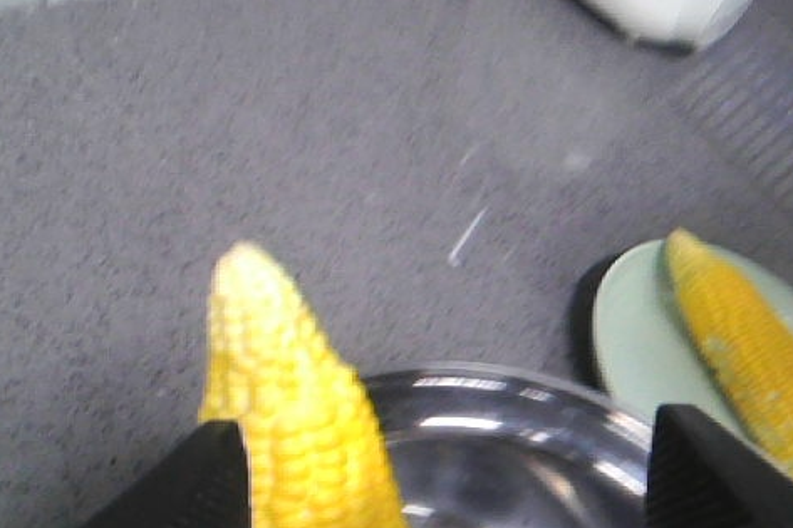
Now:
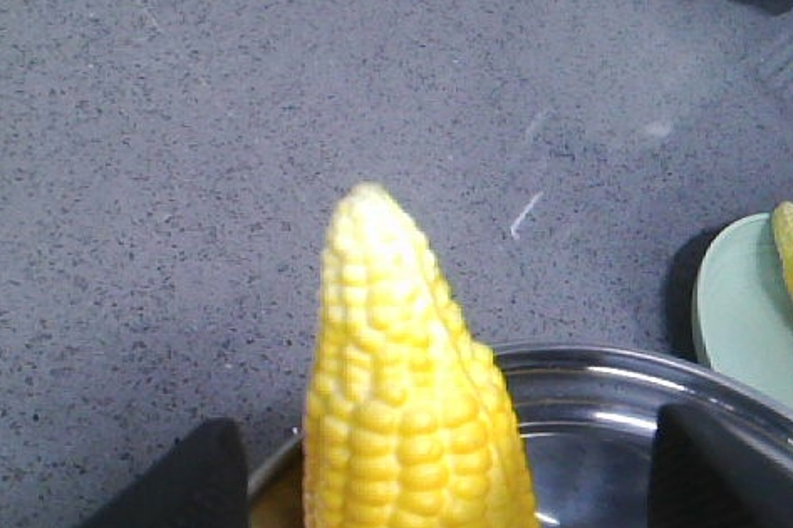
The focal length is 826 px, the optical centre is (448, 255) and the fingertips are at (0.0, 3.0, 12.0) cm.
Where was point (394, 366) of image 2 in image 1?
[265, 385]
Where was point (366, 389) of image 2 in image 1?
[244, 404]
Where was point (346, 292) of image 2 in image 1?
[226, 329]
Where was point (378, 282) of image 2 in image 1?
[251, 320]
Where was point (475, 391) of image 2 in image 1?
[334, 402]
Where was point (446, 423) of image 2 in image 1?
[309, 428]
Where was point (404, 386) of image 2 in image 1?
[274, 400]
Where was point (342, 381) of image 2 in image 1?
[226, 399]
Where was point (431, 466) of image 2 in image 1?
[298, 462]
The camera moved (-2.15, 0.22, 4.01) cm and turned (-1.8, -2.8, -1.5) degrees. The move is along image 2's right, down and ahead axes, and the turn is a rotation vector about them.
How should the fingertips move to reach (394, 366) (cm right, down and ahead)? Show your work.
In image 1: (265, 385)
Lens distortion: small
Corrected for the turn = (265, 385) rotated by (1.8, 2.8, 1.5) degrees = (305, 353)
Parallax in x = 305 - 394 = -89 px
Pixels from centre = 305 - 448 = -143 px
Depth = (focal length * move right - pixels from centre * move ahead) / parallax = (826 * (-2.15) - (-143) * 4.01) / (-89) = (-1775.9 - (-573.43)) / (-89) = -1202.47 / (-89) = 13.5 cm
Right of the camera = (x - centre x) * depth / focal length = (394 - 448) * 13.5 / 826 = -0.9 cm
Down from the camera = (y - centre y) * depth / focal length = (366 - 255) * 13.5 / 826 = 1.8 cm
From the fingertips = (right, down, depth) - fingertips = (-0.9, 1.8, 13.5) - (0.0, 3.0, 12.0) = (-0.9, -1.2, 1.5) cm
Is that point where the fingertips would close? no
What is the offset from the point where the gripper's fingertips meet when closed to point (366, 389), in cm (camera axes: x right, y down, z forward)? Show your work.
In image 1: (244, 404)
Lens distortion: small
Corrected for the turn = (244, 404) rotated by (1.8, 2.8, 1.5) degrees = (284, 371)
Parallax in x = 284 - 366 = -82 px
Pixels from centre = 284 - 448 = -164 px
Depth = (focal length * move right - pixels from centre * move ahead) / parallax = (826 * (-2.15) - (-164) * 4.01) / (-82) = (-1775.9 - (-657.64)) / (-82) = -1118.26 / (-82) = 13.6 cm
Right of the camera = (x - centre x) * depth / focal length = (366 - 448) * 13.6 / 826 = -1.4 cm
Down from the camera = (y - centre y) * depth / focal length = (389 - 255) * 13.6 / 826 = 2.2 cm
From the fingertips = (right, down, depth) - fingertips = (-1.4, 2.2, 13.6) - (0.0, 3.0, 12.0) = (-1.4, -0.8, 1.6) cm
Is that point where the fingertips would close? no
